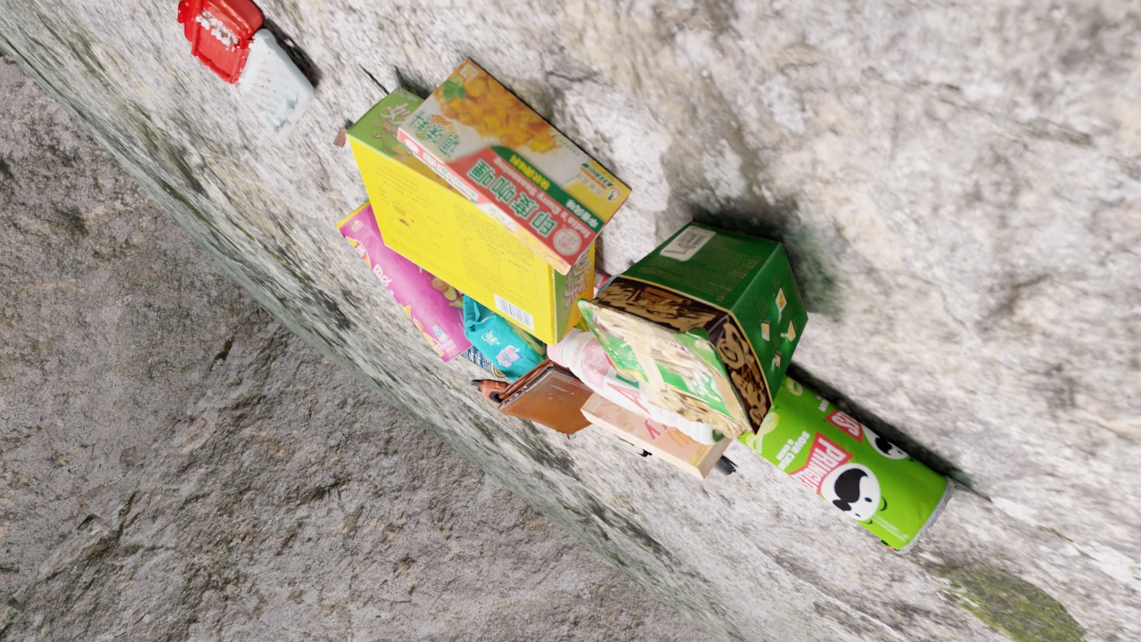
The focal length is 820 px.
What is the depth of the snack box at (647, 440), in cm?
82.8
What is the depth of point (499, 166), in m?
0.579
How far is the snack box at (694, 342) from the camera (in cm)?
55.5
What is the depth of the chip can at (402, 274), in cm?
99.2
